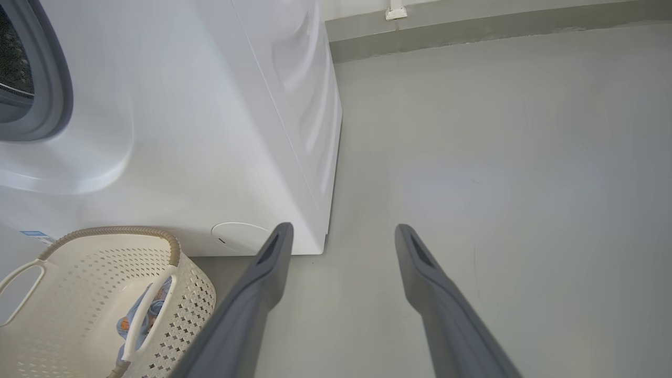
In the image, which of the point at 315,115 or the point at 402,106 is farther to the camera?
the point at 402,106

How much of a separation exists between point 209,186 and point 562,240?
1.629 feet

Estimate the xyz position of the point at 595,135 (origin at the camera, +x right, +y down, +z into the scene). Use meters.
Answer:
(0.499, -0.107, 0.481)

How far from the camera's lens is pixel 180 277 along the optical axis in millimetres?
332

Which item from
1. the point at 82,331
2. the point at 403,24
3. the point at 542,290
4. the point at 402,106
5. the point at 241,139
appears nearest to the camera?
the point at 241,139

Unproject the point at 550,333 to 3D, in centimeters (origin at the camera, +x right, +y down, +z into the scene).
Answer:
(26.4, 17.8, 30.9)

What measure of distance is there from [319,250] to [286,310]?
0.104 metres

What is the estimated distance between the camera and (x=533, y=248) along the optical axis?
0.377 m

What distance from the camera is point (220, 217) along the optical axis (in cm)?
34.9

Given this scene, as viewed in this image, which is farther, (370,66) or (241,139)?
(370,66)

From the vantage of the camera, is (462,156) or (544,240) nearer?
(544,240)

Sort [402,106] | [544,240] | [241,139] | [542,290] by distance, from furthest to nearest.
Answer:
[402,106] → [544,240] → [542,290] → [241,139]

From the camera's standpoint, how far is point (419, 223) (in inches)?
17.44

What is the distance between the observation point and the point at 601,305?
31.4cm

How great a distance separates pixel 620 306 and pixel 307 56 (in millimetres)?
537

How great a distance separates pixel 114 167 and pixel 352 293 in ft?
1.176

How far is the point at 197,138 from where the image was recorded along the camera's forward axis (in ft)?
0.790

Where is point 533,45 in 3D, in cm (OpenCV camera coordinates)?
(56.4, -41.9, 72.2)

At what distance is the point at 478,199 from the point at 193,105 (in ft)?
1.453

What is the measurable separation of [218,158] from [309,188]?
13.6 cm

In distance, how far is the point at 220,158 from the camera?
10.24 inches

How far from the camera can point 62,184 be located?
0.339 m

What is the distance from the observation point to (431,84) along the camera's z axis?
0.697 meters
